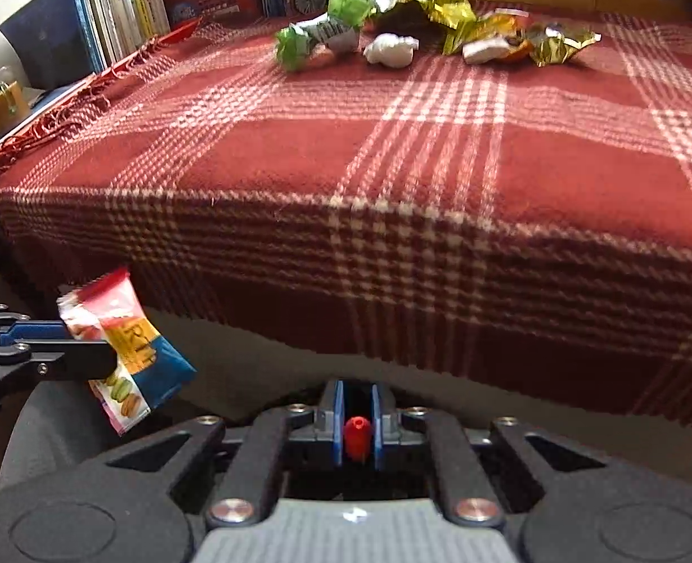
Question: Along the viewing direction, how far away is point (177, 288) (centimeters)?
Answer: Roughly 34.9 centimeters.

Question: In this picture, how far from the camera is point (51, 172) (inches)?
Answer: Roughly 14.4 inches.

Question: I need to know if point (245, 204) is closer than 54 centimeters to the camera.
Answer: Yes.

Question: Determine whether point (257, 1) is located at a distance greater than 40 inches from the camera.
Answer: No.

